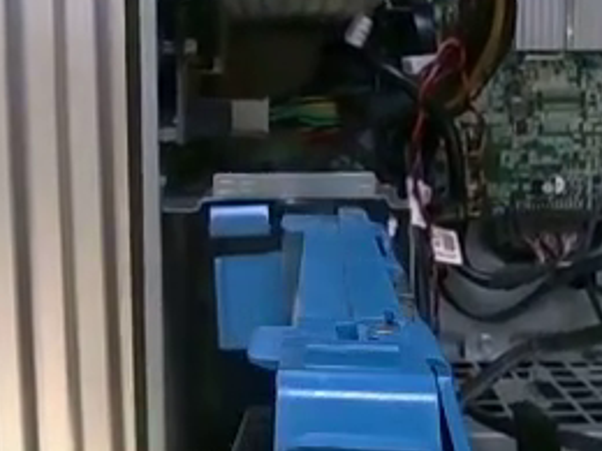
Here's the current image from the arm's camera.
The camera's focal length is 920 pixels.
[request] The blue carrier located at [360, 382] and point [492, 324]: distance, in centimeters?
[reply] 30.5
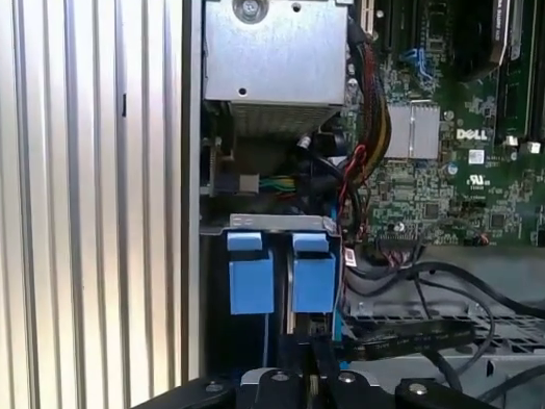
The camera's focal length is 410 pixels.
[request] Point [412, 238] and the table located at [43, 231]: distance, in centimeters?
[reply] 30.7
